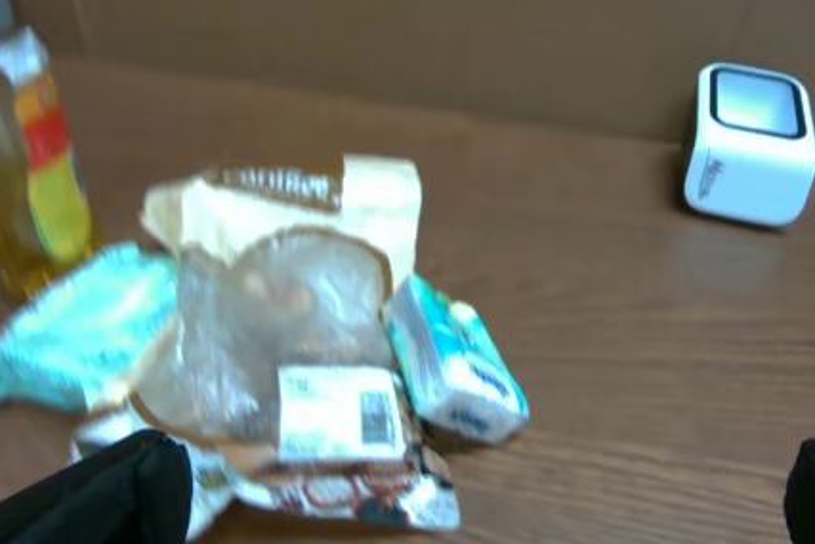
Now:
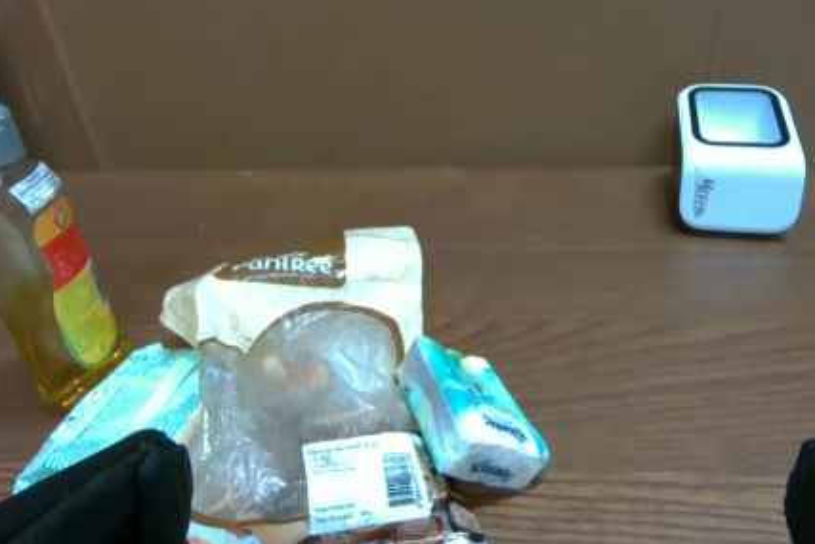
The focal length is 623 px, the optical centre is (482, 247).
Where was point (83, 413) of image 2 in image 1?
[49, 307]
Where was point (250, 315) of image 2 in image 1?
[237, 229]
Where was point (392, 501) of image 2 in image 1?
[365, 437]
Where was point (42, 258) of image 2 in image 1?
[21, 138]
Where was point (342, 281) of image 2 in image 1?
[337, 208]
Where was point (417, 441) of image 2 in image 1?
[396, 381]
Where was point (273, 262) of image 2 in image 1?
[268, 177]
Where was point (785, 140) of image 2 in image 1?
[801, 133]
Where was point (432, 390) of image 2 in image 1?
[419, 331]
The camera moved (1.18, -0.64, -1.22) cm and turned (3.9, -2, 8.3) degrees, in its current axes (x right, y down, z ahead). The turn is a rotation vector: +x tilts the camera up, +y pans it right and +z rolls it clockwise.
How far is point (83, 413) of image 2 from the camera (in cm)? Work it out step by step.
In image 1: (49, 307)
Lens distortion: small
With the camera's turn undone = (49, 307) rotated by (-3.9, 2, -8.3) degrees = (91, 408)
Disparity in x = 91 - 83 = 8 px, too small to triangulate
Depth ~ 30.0 cm
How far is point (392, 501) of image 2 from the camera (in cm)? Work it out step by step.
In image 1: (365, 437)
Lens distortion: small
With the camera's turn undone = (365, 437) rotated by (-3.9, 2, -8.3) degrees = (417, 497)
Disparity in x = 417 - 392 = 25 px
Pixels from centre = 417 - 482 = -65 px
Depth = (focal length * move right - pixels from centre * move ahead) / disparity = (623 * 1.18 - (-65) * (-1.22)) / 25 = (735.14 - 79.3) / 25 = 655.84 / 25 = 26.2 cm
